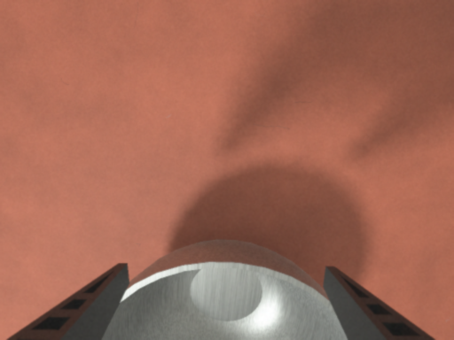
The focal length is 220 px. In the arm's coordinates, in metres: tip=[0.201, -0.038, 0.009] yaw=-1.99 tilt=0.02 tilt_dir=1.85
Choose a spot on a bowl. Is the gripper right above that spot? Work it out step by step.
Bowl: pixel (224, 297)
Going straight down, the gripper lands at: (229, 205)
Gap right in the image ≈ -0.002 m
Gap up in the image ≈ -0.077 m
Image right, in the arm's axes = (cos(yaw), sin(yaw)) = (cos(-1.99), sin(-1.99)) = (-0.407, -0.913)
Image up, in the arm's axes = (-sin(yaw), cos(yaw)) = (0.913, -0.407)
Move = gap right · image right + gap up · image up = -0.002 · (-0.407, -0.913) + (-0.077) · (0.913, -0.407) = (-0.069, 0.033) m
New position = tip + move = (0.201, -0.038) + (-0.069, 0.033) = (0.132, -0.005) m
Length of the move = √((-0.069)² + 0.033²) = 0.076 m
Lined up (within 0.02 m)? 0.076 ≥ 0.02, so no
